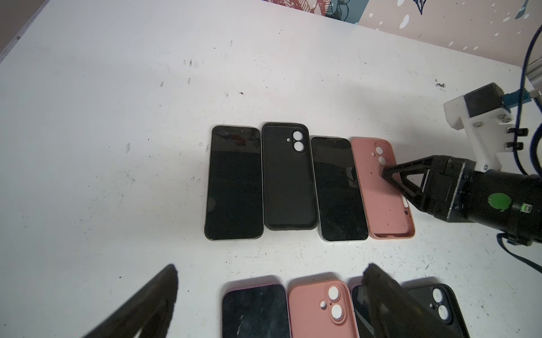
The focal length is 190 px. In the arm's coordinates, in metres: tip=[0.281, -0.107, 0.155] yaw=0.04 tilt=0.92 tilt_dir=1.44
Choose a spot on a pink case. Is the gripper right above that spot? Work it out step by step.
Pink case: pixel (313, 323)
Spot straight below the gripper: (241, 266)
Offset right in the picture ~ 0.082 m
Offset up in the picture ~ -0.055 m
Picture right, in the arm's axes = (cos(yaw), sin(yaw)) = (cos(0.04), sin(0.04)) = (0.999, 0.040)
Picture up, in the arm's axes = (-sin(yaw), cos(yaw)) = (-0.040, 0.999)
Move = offset right * picture right + offset up * picture up = 0.082 * (0.999, 0.040) + (-0.055) * (-0.040, 0.999) = (0.084, -0.052) m
New position = tip + move = (0.281, -0.107) + (0.084, -0.052) = (0.365, -0.159) m
Length of the move = sqrt(0.084**2 + (-0.052)**2) = 0.099 m
Lined up (within 0.02 m)? 0.099 >= 0.02, so no
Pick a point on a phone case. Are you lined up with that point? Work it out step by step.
Phone case: pixel (390, 223)
Spot straight below the gripper: (241, 266)
Offset right in the picture ~ 0.216 m
Offset up in the picture ~ 0.049 m
Picture right, in the arm's axes = (cos(yaw), sin(yaw)) = (cos(0.04), sin(0.04)) = (0.999, 0.040)
Picture up, in the arm's axes = (-sin(yaw), cos(yaw)) = (-0.040, 0.999)
Move = offset right * picture right + offset up * picture up = 0.216 * (0.999, 0.040) + 0.049 * (-0.040, 0.999) = (0.214, 0.058) m
New position = tip + move = (0.281, -0.107) + (0.214, 0.058) = (0.495, -0.049) m
Length of the move = sqrt(0.214**2 + 0.058**2) = 0.222 m
Lined up (within 0.02 m)? 0.222 >= 0.02, so no
